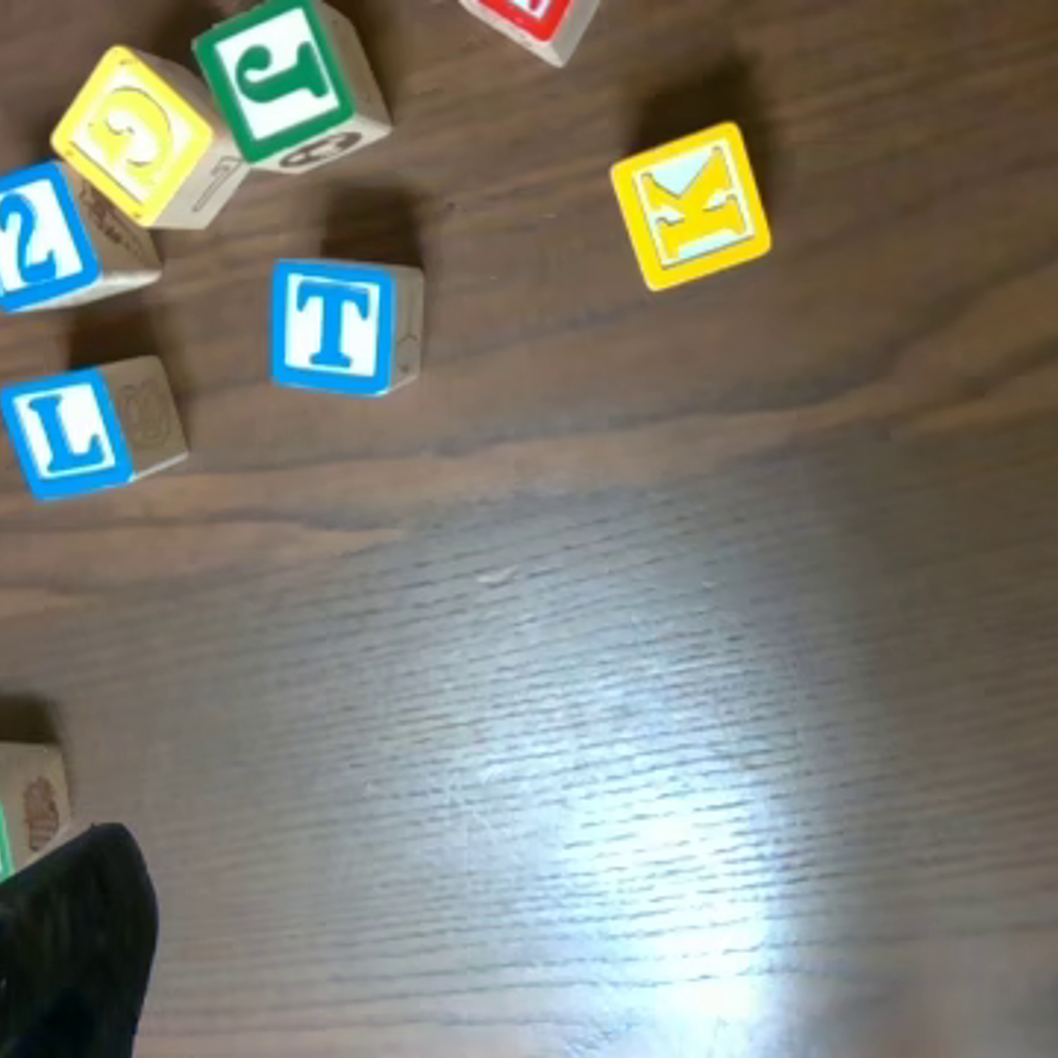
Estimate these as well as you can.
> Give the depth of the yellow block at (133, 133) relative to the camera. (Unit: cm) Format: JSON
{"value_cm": 22}
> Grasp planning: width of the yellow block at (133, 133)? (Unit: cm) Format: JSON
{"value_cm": 3}
